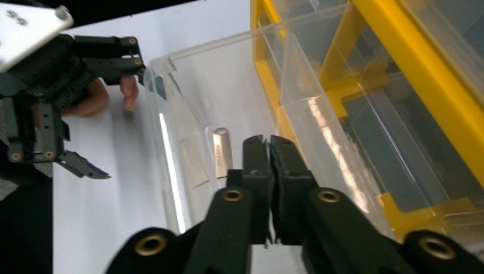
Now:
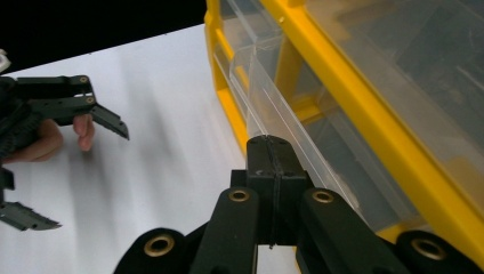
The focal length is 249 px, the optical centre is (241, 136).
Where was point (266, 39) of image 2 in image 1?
[327, 8]
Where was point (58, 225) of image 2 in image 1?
[108, 176]
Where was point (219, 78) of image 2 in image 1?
[260, 49]
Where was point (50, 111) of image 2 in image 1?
[102, 70]
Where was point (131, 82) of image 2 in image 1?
[170, 47]
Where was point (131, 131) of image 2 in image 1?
[171, 94]
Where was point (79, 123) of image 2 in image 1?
[125, 84]
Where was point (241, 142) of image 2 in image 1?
[277, 114]
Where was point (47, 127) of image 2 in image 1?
[96, 85]
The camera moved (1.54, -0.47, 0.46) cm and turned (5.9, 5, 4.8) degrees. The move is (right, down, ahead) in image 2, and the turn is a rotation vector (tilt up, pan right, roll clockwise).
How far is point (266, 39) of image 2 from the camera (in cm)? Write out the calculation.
Match in image 1: (327, 8)
Lens distortion: small
Corrected for the turn = (327, 8) rotated by (-5.9, -5, -4.8) degrees = (291, 36)
Shift in x = 291 - 266 = 25 px
Pixels from centre = 291 - 241 = 50 px
Depth = (focal length × move right - pixels from centre × move ahead) / shift = (249 × 1.54 - 50 × 0.46) / 25 = (383.46 - 23) / 25 = 360.46 / 25 = 14.4 cm
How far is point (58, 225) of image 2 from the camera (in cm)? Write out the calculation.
Match in image 1: (108, 176)
Lens distortion: small
Corrected for the turn = (108, 176) rotated by (-5.9, -5, -4.8) degrees = (80, 219)
Shift in x = 80 - 58 = 22 px
Pixels from centre = 80 - 241 = -161 px
Depth = (focal length × move right - pixels from centre × move ahead) / shift = (249 × 1.54 - (-161) × 0.46) / 22 = (383.46 - (-74.06)) / 22 = 457.52 / 22 = 20.8 cm
